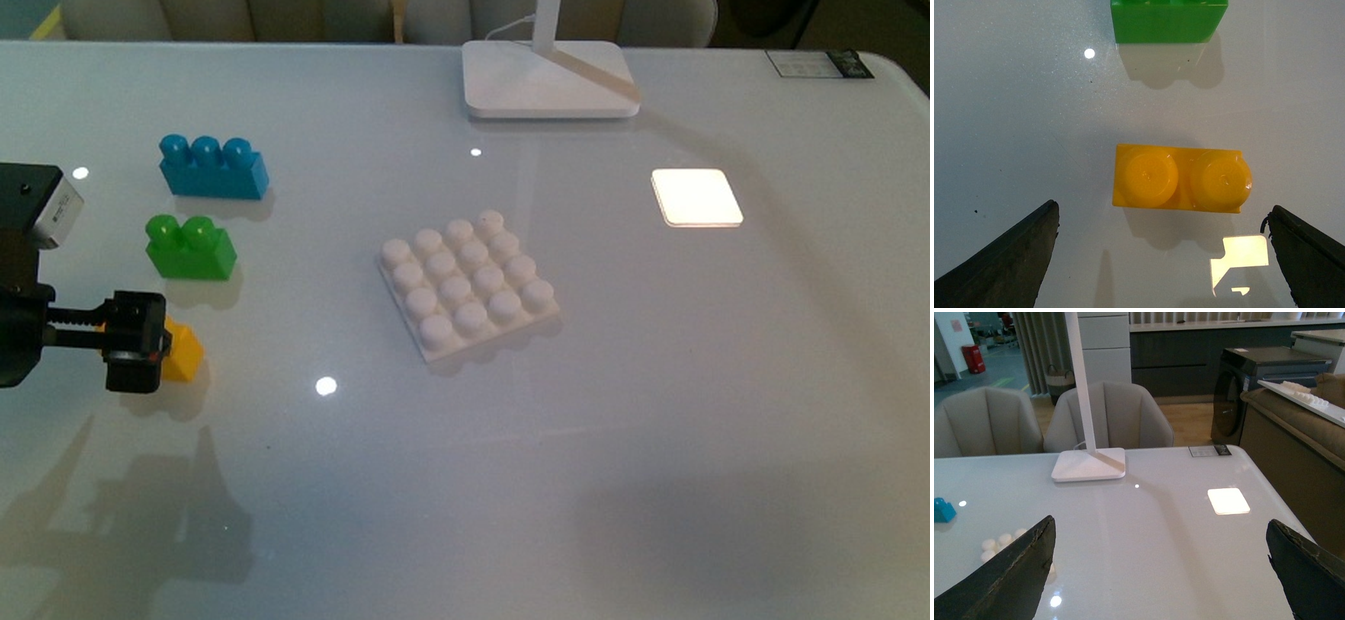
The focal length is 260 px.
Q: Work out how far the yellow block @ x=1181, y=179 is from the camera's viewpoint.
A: ~4.6 in
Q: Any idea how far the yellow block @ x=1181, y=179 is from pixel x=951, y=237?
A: ~5.8 in
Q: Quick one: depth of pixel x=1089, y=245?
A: ~6.3 in
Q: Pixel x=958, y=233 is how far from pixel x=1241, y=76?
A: ~8.2 in
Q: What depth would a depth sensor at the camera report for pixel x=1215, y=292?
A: ~6.2 in
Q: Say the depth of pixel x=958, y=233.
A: ~6.2 in
